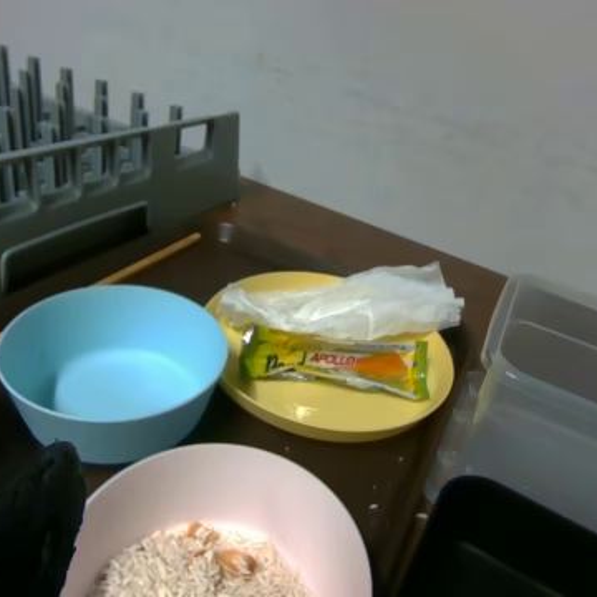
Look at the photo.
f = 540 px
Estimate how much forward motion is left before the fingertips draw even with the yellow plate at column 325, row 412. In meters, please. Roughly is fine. 0.21m from the fingertips.
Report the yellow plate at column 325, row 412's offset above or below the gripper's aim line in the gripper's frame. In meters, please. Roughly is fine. Go 0.14m down.
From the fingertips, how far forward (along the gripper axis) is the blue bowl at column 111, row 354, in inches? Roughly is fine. 9in in the pointing direction.
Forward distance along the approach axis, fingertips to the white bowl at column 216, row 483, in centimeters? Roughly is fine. Approximately 12cm.
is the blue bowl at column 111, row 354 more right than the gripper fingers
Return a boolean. False
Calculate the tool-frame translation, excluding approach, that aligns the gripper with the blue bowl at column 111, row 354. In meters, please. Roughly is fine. It's 0.15m left and 0.11m down.
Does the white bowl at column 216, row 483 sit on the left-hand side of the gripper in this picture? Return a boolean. True
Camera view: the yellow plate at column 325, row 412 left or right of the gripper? Left.
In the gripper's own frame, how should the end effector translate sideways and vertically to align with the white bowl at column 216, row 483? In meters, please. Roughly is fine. Move 0.06m left and 0.11m down.
